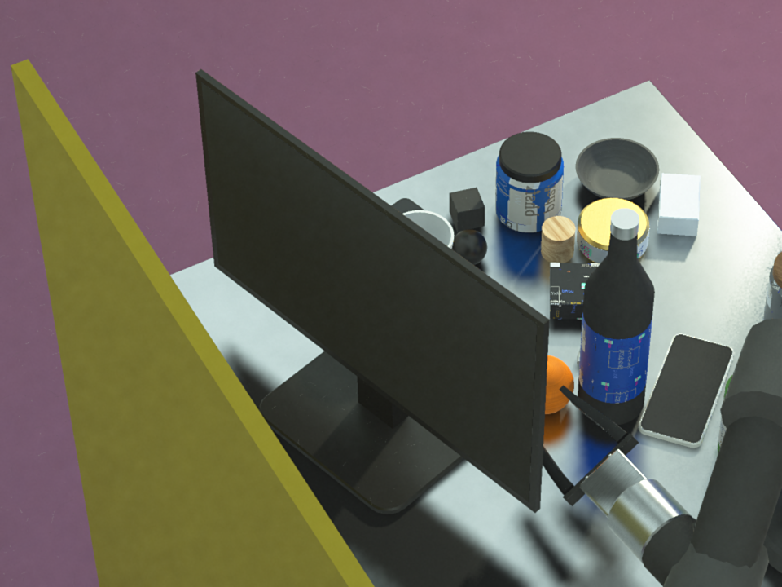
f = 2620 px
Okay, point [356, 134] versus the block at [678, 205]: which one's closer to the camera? The block at [678, 205] is nearer the lens.
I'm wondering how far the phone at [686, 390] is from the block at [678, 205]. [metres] About 0.3 m apart.
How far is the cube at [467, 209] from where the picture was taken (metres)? 3.1 m or so.
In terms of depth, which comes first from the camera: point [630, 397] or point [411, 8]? Point [630, 397] is nearer.
